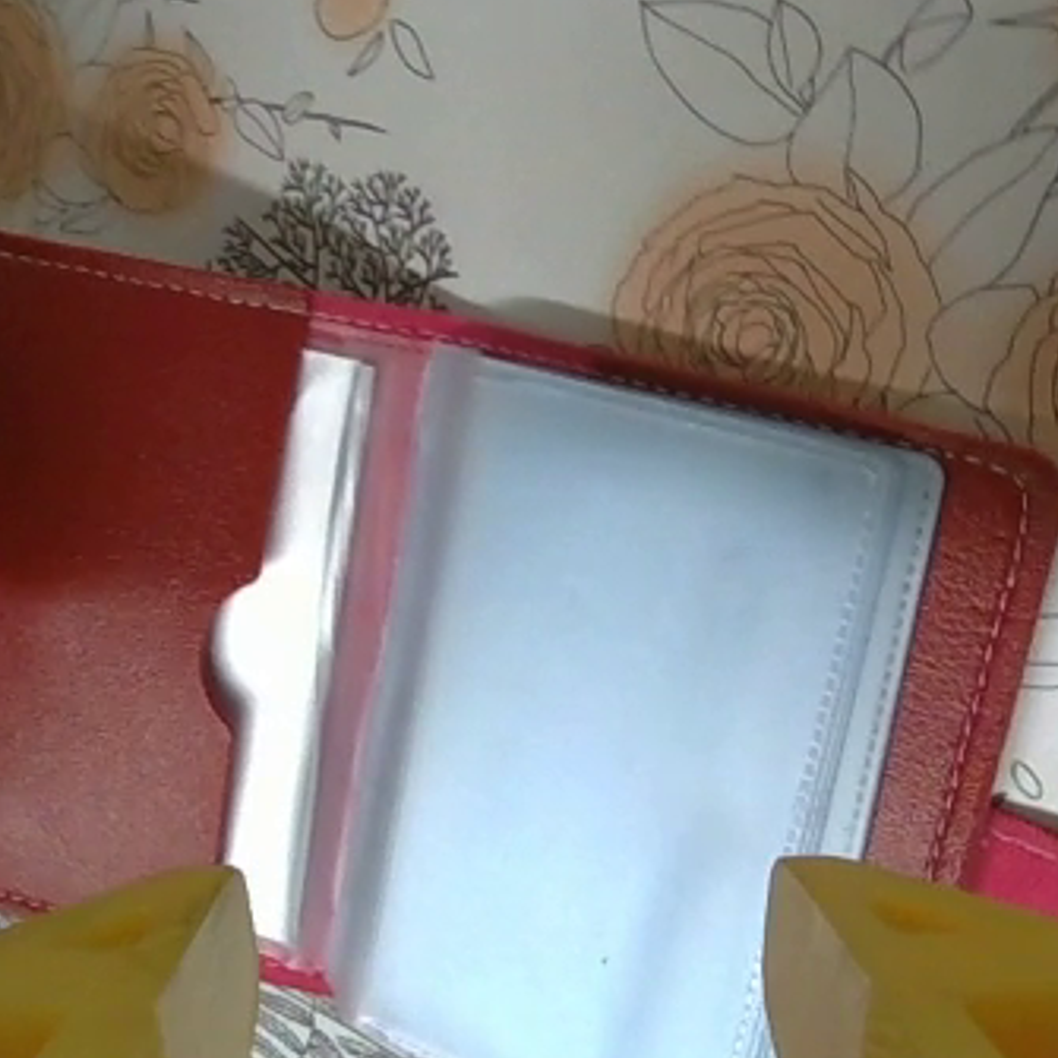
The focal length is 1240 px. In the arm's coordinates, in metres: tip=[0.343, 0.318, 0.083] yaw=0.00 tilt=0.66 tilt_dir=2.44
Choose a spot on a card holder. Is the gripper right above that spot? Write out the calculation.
Card holder: pixel (680, 630)
Going straight down, the gripper lands at: (777, 725)
Error right in the picture ≈ -0.012 m
Error up in the picture ≈ 0.011 m
Picture right, in the arm's axes = (cos(yaw), sin(yaw)) = (cos(0.00), sin(0.00)) = (1.000, 0.000)
Picture up, in the arm's axes = (-sin(yaw), cos(yaw)) = (0.000, 1.000)
Move = error right * picture right + error up * picture up = -0.012 * (1.000, 0.000) + 0.011 * (0.000, 1.000) = (-0.012, 0.011) m
Goal = tip + move = (0.343, 0.318) + (-0.012, 0.011) = (0.331, 0.329) m
Length of the move = sqrt((-0.012)^2 + 0.011^2) = 0.016 m
Lined up (within 0.02 m)? 0.016 < 0.02, so yes
